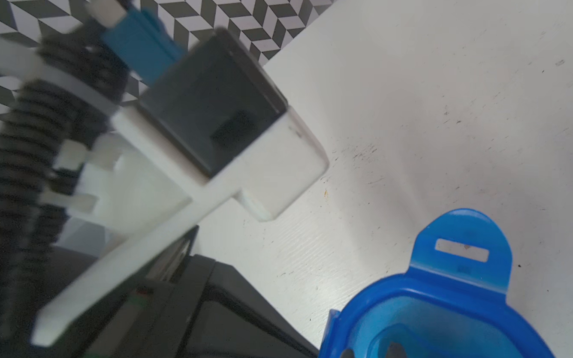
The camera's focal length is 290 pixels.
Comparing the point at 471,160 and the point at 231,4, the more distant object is the point at 231,4.
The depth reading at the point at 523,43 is 219 mm.
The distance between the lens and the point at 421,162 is 240 mm.
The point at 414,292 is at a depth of 90 mm.
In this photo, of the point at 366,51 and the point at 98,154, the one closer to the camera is the point at 98,154.
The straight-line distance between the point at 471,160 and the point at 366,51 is 165 mm.
